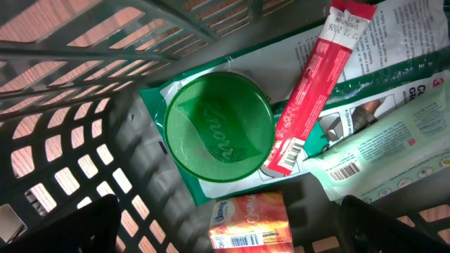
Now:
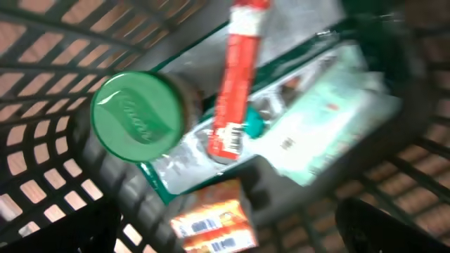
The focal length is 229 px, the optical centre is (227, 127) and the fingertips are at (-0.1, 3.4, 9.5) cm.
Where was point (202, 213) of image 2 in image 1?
[245, 228]
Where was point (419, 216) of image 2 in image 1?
out of view
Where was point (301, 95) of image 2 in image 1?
[377, 122]
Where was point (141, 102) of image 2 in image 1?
[231, 116]
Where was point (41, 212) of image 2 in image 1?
[74, 206]
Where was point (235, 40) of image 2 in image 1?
[324, 48]
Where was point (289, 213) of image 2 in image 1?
[326, 235]
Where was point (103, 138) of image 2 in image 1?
[171, 145]
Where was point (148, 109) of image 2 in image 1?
[237, 125]
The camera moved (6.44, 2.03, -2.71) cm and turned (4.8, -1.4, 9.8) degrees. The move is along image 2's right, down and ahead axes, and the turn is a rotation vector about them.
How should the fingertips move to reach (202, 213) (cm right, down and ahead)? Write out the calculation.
Match in image 1: (245, 228)
Lens distortion: small
With the camera's turn undone = (245, 228) rotated by (-4.8, 1.4, -9.8) degrees = (271, 247)
Parallax in x = 271 − 202 = 69 px
Pixels from centre = 271 − 227 = 44 px
Depth = (focal length × move right − pixels from centre × move ahead) ÷ parallax = (229 × 6.44 − 44 × (-2.71)) ÷ 69 = (1474.76 − (-119.24)) ÷ 69 = 1594 ÷ 69 = 23.1 cm
Right of the camera = (x − centre x) × depth ÷ focal length = (202 − 227) × 23.1 ÷ 229 = -2.5 cm
Down from the camera = (y − centre y) × depth ÷ focal length = (213 − 127) × 23.1 ÷ 229 = 8.7 cm
From the fingertips = (right, down, depth) − fingertips = (-2.5, 8.7, 23.1) − (-0.1, 3.4, 9.5) = (-2.4, 5.3, 13.6) cm
Would closing now pinch that exact spot? no
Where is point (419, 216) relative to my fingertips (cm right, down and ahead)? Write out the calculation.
Match in image 1: out of view, so can't triangulate
Estimated depth ≈ 17.5 cm
Right of the camera ≈ 14.9 cm
Down from the camera ≈ 6.9 cm
From the fingertips = (right, down, depth) − fingertips = (14.9, 6.9, 17.5) − (-0.1, 3.4, 9.5) = (15.0, 3.5, 8.0) cm
Would closing now pinch that exact spot? no
